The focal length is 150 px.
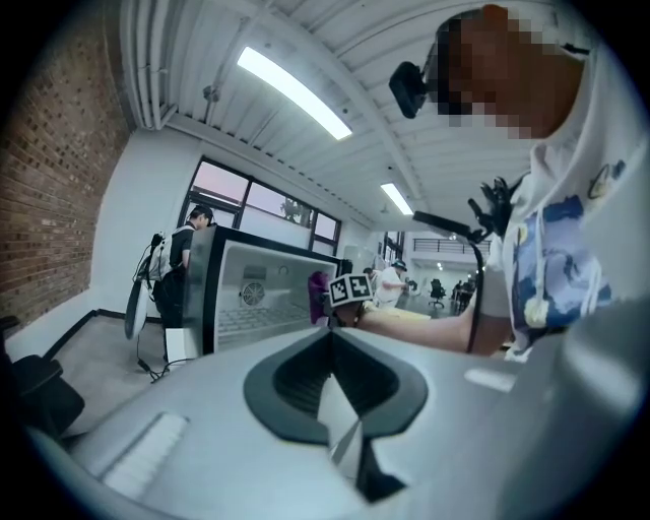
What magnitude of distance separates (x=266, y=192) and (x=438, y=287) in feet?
15.25

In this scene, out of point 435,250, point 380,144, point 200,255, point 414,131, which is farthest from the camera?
point 435,250

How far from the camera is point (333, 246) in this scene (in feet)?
12.45

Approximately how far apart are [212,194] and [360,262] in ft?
10.16

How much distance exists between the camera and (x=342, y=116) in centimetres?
126.0

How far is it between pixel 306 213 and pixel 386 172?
1780 millimetres

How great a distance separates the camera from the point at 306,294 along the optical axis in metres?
0.52

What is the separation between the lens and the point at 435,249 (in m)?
3.69

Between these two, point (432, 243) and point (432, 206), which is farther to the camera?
point (432, 243)

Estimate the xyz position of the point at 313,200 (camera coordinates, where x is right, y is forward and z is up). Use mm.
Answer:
(-205, 3041, 1102)

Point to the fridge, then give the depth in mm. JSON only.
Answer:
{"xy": [255, 295], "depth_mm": 454}

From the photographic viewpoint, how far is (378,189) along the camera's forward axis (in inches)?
101.17

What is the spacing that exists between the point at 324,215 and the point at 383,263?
2044mm

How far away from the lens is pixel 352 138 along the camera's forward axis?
5.097 ft

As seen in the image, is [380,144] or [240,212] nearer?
[380,144]

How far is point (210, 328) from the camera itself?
20.5 centimetres

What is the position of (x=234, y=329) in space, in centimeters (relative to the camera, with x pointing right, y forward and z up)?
(-18.7, 27.6, -15.8)

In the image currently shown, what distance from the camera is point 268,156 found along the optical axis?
2.09 metres
